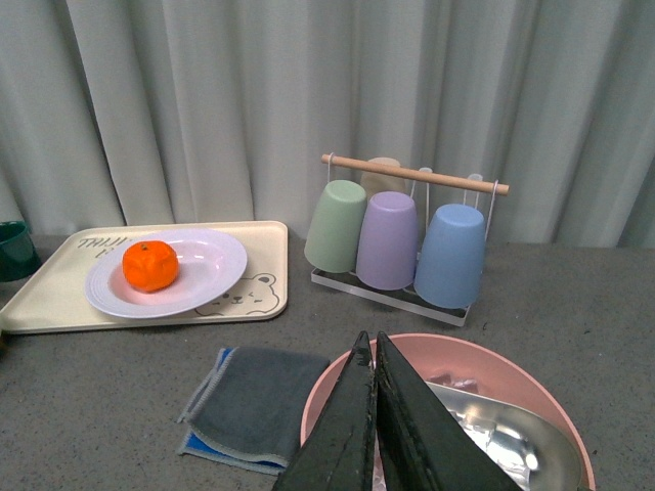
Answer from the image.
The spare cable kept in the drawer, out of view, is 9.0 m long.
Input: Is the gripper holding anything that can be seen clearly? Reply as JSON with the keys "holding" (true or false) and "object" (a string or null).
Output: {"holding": false, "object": null}
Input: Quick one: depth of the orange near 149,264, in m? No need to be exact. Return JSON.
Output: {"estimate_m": 0.56}
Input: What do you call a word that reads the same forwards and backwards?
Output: A word that reads the same both ways is called a palindrome.
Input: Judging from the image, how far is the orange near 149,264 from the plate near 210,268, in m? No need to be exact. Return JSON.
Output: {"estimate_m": 0.10}
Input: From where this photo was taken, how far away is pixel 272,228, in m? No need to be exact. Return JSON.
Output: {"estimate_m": 0.76}
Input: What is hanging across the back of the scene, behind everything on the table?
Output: It is a light grey curtain.
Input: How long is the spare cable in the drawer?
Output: The spare cable is 9.0 m long.
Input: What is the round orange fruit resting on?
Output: The orange fruit is resting on a pale plate.
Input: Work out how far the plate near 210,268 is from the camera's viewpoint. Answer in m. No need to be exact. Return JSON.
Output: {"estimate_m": 0.65}
